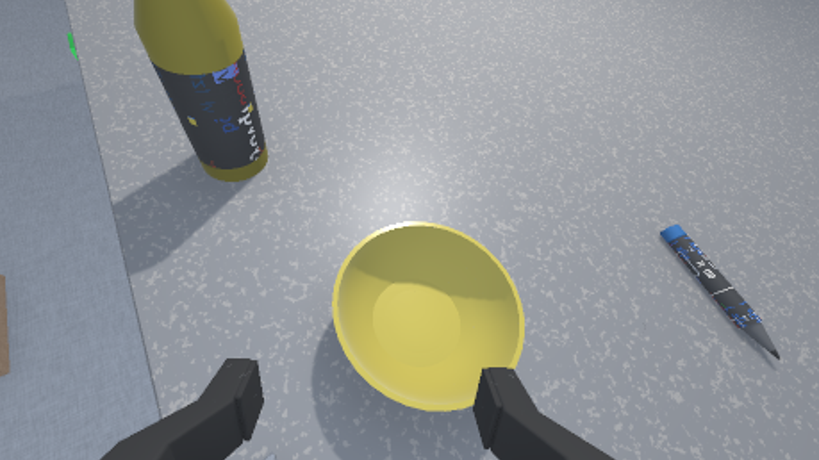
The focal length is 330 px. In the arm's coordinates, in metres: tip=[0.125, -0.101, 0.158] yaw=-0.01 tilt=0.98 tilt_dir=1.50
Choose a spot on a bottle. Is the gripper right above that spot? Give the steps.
Bottle: at (191, 40)
Going straight down, the gripper lands at: (356, 401)
Gap right in the picture ≈ -0.105 m
Gap up in the picture ≈ 0.161 m
Picture right, in the arm's axes = (cos(yaw), sin(yaw)) = (cos(-0.01), sin(-0.01)) = (1.000, -0.010)
Picture up, in the arm's axes = (-sin(yaw), cos(yaw)) = (0.010, 1.000)
Move = gap right × picture right + gap up × picture up = -0.105 × (1.000, -0.010) + 0.161 × (0.010, 1.000) = (-0.103, 0.162) m
Target = tip + move = (0.125, -0.101) + (-0.103, 0.162) = (0.022, 0.061) m
Length of the move = √((-0.103)² + 0.162²) = 0.192 m
Lined up (within 0.02 m)? 0.192 ≥ 0.02, so no
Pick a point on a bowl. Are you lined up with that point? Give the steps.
Bowl: at (427, 314)
Going straight down, the gripper lands at: (356, 401)
Gap right in the picture ≈ 0.044 m
Gap up in the picture ≈ 0.055 m
Picture right, in the arm's axes = (cos(yaw), sin(yaw)) = (cos(-0.01), sin(-0.01)) = (1.000, -0.010)
Picture up, in the arm's axes = (-sin(yaw), cos(yaw)) = (0.010, 1.000)
Move = gap right × picture right + gap up × picture up = 0.044 × (1.000, -0.010) + 0.055 × (0.010, 1.000) = (0.045, 0.055) m
Target = tip + move = (0.125, -0.101) + (0.045, 0.055) = (0.170, -0.046) m
Length of the move = √(0.045² + 0.055²) = 0.071 m
Lined up (within 0.02 m)? 0.071 ≥ 0.02, so no
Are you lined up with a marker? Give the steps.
Marker: at (718, 287)
Going straight down, the gripper lands at: (356, 401)
Gap right in the picture ≈ 0.275 m
Gap up in the picture ≈ 0.091 m
Picture right, in the arm's axes = (cos(yaw), sin(yaw)) = (cos(-0.01), sin(-0.01)) = (1.000, -0.010)
Picture up, in the arm's axes = (-sin(yaw), cos(yaw)) = (0.010, 1.000)
Move = gap right × picture right + gap up × picture up = 0.275 × (1.000, -0.010) + 0.091 × (0.010, 1.000) = (0.276, 0.088) m
Target = tip + move = (0.125, -0.101) + (0.276, 0.088) = (0.401, -0.013) m
Length of the move = √(0.276² + 0.088²) = 0.290 m
Lined up (within 0.02 m)? 0.290 ≥ 0.02, so no
